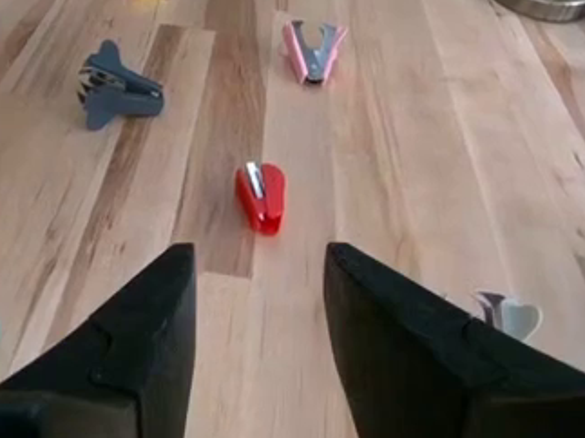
Suppose a light puff of air blows the dark staple remover slightly toward the camera's right. Do the dark staple remover and the red stapler end up closer together or further apart? -> closer together
If this photo were mirrored horizontally, would the red stapler appear to the left or right of the dark staple remover? -> left
Which of the dark staple remover or the red stapler has the larger y coordinate if y increases upward in the image? -> the dark staple remover
